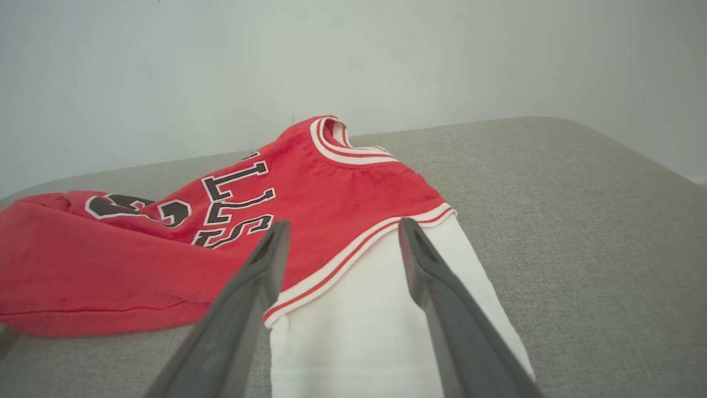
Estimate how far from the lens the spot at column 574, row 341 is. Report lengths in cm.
14.8 centimetres
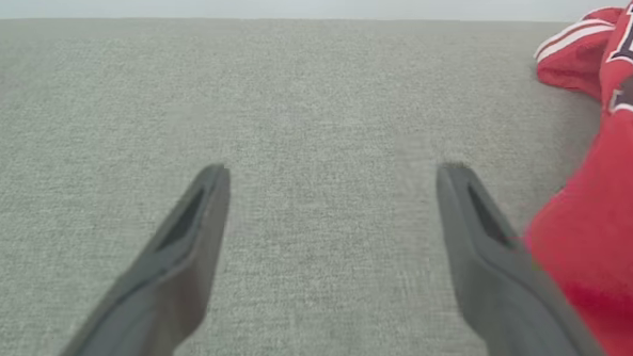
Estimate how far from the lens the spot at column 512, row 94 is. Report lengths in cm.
31.9 centimetres
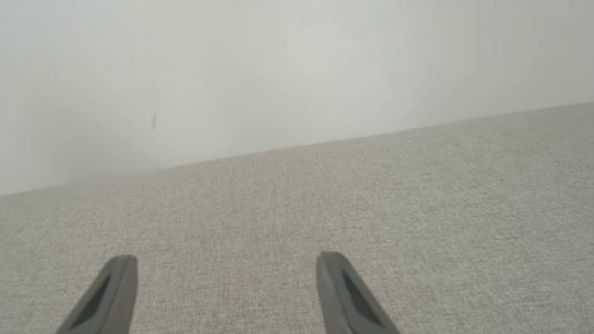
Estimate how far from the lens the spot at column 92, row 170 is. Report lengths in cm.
56.5 centimetres
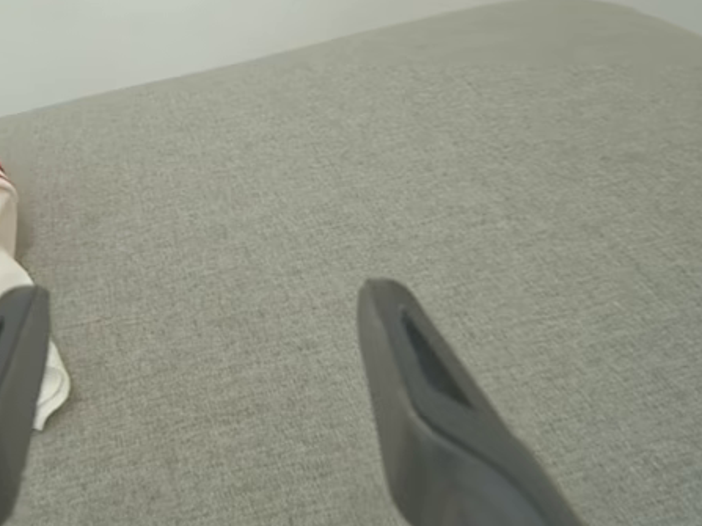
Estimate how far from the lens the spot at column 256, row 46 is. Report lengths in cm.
64.3 centimetres
